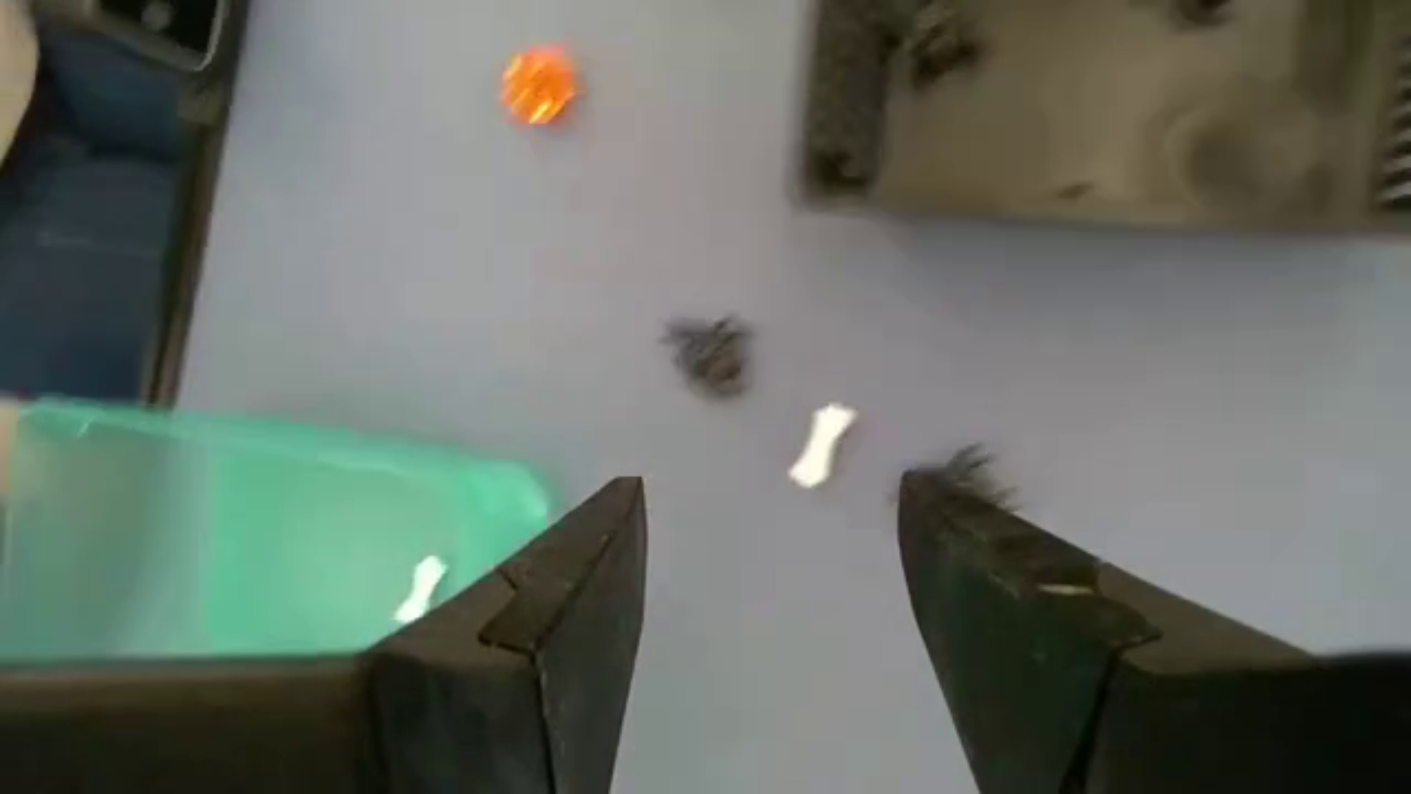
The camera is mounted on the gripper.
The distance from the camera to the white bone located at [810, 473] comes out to 226 millimeters.
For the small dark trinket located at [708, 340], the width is 24 millimeters.
